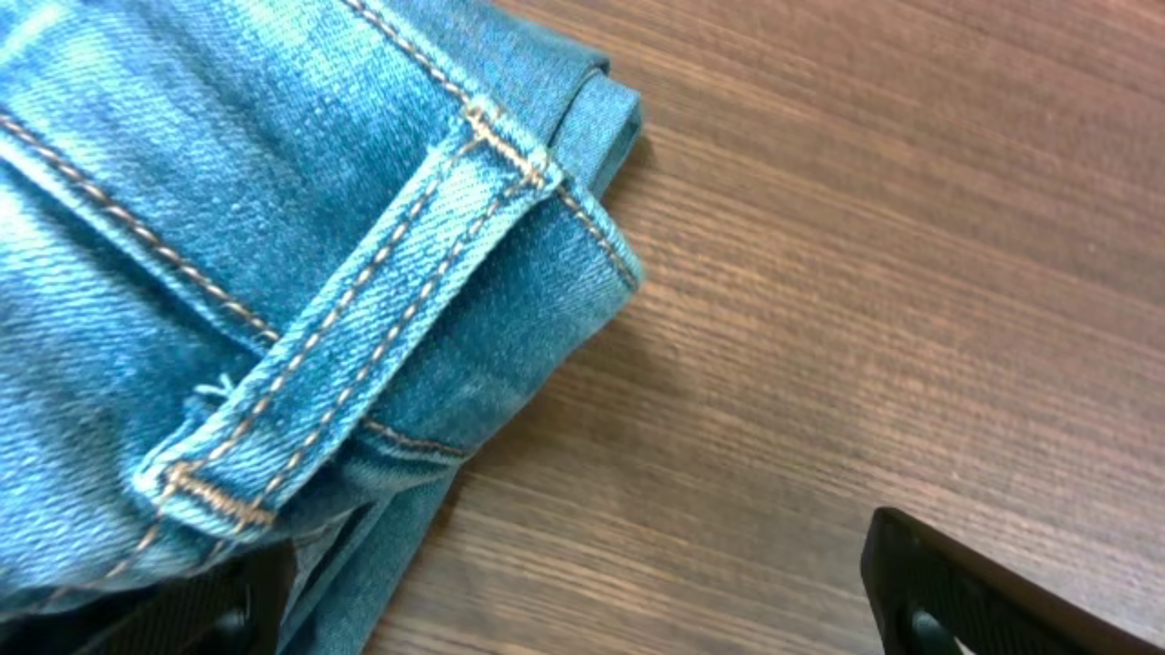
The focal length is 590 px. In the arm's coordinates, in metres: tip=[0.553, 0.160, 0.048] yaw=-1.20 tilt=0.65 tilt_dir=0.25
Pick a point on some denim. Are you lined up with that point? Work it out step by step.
Denim: at (317, 257)
Where the gripper would land if lowered vertically: (560, 502)
Gap right in the image ≈ -0.035 m
Gap up in the image ≈ 0.037 m
Image right, in the arm's axes = (cos(yaw), sin(yaw)) = (cos(-1.20), sin(-1.20)) = (0.362, -0.932)
Image up, in the arm's axes = (-sin(yaw), cos(yaw)) = (0.932, 0.362)
Move = gap right × image right + gap up × image up = -0.035 × (0.362, -0.932) + 0.037 × (0.932, 0.362) = (0.022, 0.046) m
New position = tip + move = (0.553, 0.160) + (0.022, 0.046) = (0.575, 0.206) m
Length of the move = √(0.022² + 0.046²) = 0.051 m
Lined up (within 0.02 m)? 0.051 ≥ 0.02, so no
